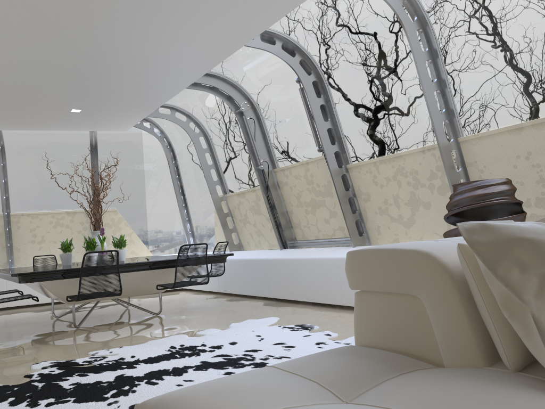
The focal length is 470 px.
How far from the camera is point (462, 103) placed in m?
4.47

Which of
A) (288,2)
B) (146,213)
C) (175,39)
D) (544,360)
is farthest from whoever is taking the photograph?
(146,213)

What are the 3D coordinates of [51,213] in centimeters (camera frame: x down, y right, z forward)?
(16, -414, 887)

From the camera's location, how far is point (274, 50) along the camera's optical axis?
5.39 meters

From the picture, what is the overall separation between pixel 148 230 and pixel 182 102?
3128 millimetres

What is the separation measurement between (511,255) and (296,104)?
514cm

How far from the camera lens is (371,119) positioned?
5.37 m

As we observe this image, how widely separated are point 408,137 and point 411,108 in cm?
31

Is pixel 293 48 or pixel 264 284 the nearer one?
pixel 293 48

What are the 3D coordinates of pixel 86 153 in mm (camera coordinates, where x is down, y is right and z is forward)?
(-973, -3525, 8945)

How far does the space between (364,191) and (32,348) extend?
3.98 metres

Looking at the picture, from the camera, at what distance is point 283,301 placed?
677cm

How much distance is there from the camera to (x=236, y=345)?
160 inches

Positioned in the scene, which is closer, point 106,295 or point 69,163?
point 106,295

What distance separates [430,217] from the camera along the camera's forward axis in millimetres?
5077

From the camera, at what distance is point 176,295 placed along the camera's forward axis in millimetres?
8661

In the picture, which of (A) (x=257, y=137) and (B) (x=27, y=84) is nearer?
(B) (x=27, y=84)

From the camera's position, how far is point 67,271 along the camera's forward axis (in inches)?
190

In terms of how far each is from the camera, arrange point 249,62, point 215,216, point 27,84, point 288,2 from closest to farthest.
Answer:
point 288,2, point 27,84, point 249,62, point 215,216

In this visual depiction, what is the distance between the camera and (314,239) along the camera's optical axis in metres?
6.68

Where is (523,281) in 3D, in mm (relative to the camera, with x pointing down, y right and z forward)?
(218, 709, 1331)

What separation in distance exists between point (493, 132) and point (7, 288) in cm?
810

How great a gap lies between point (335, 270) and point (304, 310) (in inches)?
24.8
